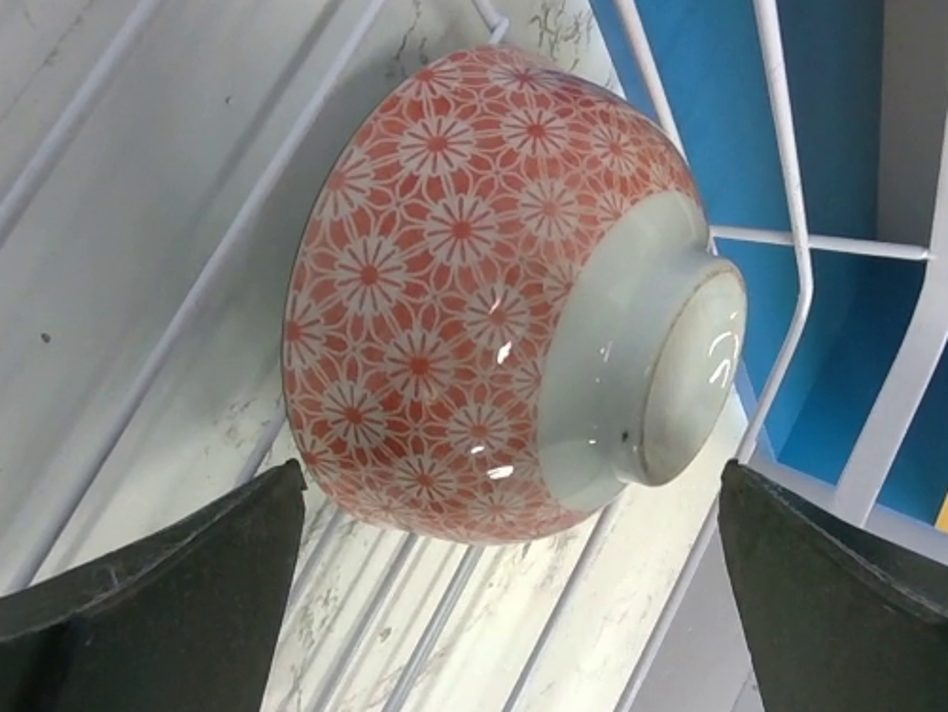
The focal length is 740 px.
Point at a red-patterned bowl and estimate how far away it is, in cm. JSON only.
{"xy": [513, 319], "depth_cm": 12.5}
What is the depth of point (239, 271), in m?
0.155
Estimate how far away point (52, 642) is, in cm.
7.0
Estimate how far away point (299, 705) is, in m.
0.223
